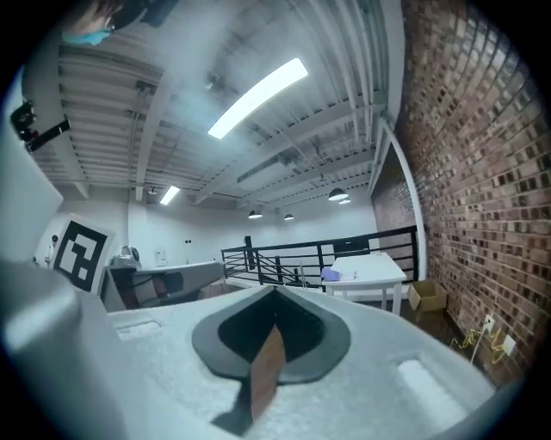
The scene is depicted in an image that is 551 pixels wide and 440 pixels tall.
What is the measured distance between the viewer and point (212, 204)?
4952 mm

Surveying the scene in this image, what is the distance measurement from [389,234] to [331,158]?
2.687 metres

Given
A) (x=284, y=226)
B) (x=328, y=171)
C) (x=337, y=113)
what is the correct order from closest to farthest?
(x=337, y=113), (x=328, y=171), (x=284, y=226)

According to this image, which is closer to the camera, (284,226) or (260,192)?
(260,192)

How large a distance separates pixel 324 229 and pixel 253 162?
5470 mm

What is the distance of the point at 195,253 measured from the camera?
4138 millimetres

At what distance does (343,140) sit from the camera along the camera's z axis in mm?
2222

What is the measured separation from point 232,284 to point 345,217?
5.880 meters

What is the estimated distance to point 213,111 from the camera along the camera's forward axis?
4.757 ft

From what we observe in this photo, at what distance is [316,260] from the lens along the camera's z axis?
21.200 ft

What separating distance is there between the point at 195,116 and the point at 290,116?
1486 millimetres

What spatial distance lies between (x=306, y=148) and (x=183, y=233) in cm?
457.9

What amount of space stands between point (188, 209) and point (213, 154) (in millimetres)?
2751

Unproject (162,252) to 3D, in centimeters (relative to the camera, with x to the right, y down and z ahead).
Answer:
(-350.8, 95.4, 317.1)

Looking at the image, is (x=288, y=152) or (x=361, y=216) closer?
(x=288, y=152)

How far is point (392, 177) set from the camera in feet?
7.060

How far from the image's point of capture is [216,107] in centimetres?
140.4

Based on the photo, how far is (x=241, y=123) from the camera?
181.4 cm

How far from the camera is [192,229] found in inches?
165.46

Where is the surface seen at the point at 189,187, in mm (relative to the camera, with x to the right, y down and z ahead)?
(-2805, -1077, 3673)

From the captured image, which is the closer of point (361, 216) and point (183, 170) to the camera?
point (183, 170)

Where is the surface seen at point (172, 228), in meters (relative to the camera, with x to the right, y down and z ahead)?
(-3.480, 0.235, 3.665)

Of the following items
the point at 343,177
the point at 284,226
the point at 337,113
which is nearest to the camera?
the point at 337,113
